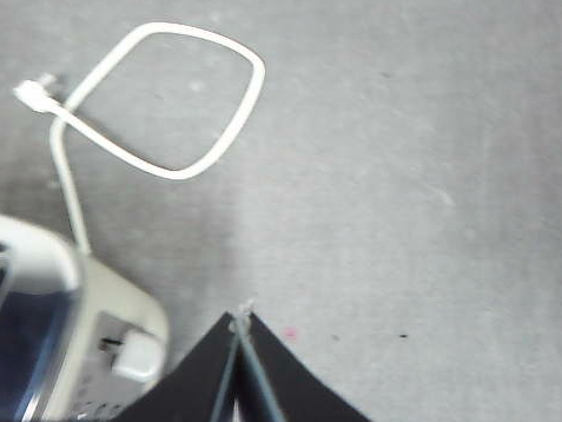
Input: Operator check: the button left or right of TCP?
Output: Left
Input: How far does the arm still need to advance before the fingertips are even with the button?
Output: 5.5 inches
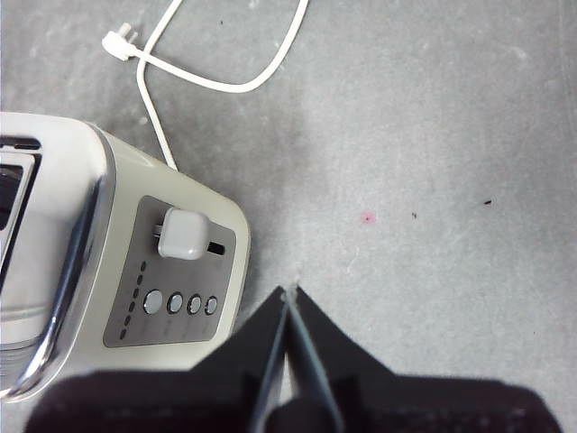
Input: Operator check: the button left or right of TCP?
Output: Left
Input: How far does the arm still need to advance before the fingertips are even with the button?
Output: 4.1 inches
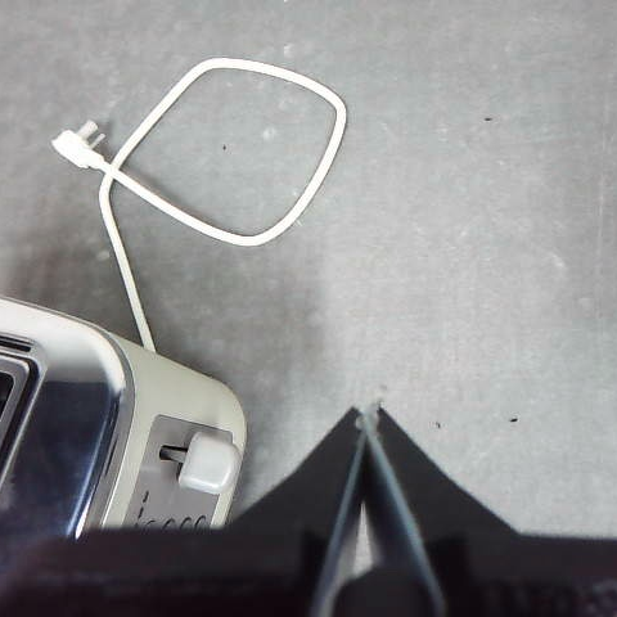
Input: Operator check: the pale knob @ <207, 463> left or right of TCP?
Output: Left
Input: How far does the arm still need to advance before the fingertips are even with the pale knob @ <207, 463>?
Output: 4.6 inches
